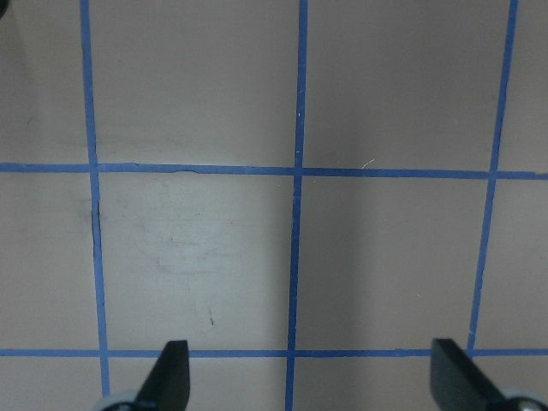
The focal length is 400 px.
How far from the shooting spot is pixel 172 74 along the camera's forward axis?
45.0 centimetres

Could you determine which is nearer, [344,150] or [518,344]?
[344,150]

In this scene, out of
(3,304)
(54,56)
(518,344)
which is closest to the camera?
(54,56)

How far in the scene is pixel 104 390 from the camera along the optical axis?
1.692 feet

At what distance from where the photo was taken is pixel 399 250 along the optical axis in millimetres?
499

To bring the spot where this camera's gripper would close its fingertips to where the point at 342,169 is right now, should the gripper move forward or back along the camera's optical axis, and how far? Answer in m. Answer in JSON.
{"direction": "forward", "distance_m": 0.317}

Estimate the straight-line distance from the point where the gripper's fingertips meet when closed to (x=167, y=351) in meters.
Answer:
0.06

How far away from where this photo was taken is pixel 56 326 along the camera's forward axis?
1.630ft

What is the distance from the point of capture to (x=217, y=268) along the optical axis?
49.3cm

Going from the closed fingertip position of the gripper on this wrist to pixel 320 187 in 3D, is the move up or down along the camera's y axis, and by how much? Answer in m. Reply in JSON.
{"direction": "up", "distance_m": 0.080}

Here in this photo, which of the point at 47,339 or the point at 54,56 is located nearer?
the point at 54,56

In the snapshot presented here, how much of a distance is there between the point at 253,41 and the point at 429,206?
0.944ft

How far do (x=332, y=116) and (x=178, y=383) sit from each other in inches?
15.12

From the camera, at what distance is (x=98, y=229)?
0.48 metres

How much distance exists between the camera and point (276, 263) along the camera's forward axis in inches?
19.48

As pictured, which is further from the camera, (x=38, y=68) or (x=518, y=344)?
(x=518, y=344)

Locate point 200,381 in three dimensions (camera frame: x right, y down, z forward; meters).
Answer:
(-0.101, 0.232, 0.519)

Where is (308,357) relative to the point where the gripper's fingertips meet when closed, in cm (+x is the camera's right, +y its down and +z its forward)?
(2.9, 14.2, 35.9)

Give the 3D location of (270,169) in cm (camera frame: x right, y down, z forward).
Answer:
(-0.9, -4.2, 47.3)

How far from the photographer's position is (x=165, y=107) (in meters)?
0.46

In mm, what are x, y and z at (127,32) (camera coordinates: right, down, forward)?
(-167, -191, 439)

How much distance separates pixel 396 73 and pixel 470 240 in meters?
0.23

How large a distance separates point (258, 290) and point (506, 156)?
0.35m

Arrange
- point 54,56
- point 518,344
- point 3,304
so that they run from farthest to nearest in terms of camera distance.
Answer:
1. point 518,344
2. point 3,304
3. point 54,56

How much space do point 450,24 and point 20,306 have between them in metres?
0.62

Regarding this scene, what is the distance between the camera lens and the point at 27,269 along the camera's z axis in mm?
482

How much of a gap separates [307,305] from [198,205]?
0.19m
